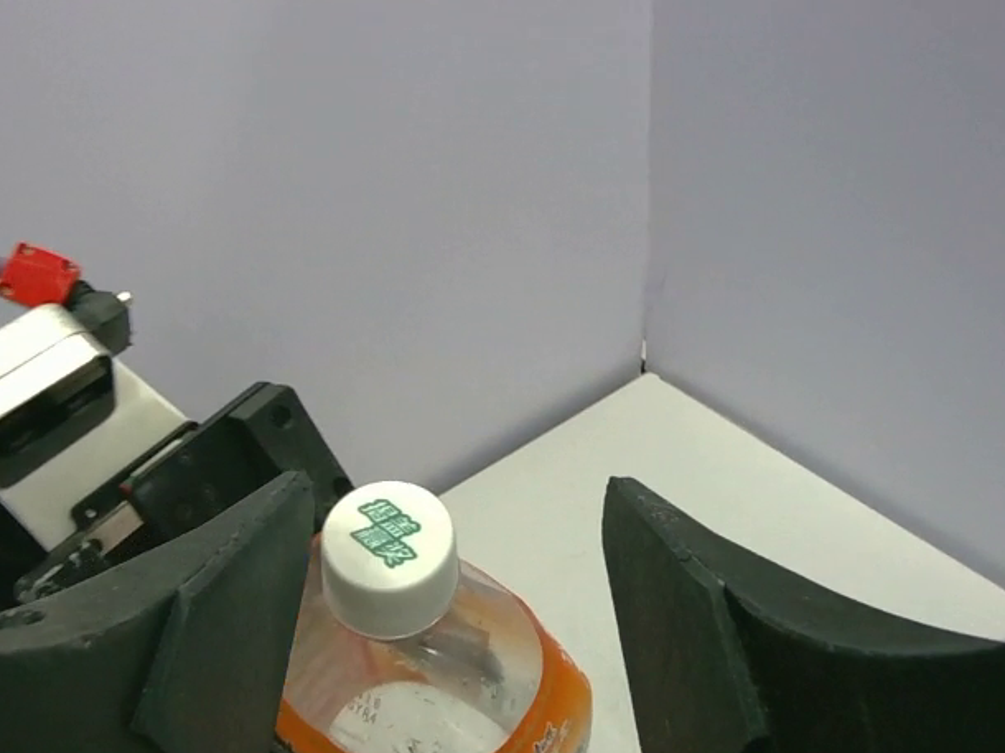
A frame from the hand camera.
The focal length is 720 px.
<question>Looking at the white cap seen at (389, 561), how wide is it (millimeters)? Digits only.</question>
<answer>29</answer>
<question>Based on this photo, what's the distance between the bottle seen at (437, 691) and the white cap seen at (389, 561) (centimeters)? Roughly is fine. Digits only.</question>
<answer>5</answer>
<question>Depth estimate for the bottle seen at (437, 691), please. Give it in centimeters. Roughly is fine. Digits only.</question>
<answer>18</answer>
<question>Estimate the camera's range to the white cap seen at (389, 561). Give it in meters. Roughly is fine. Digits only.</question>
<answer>0.15</answer>
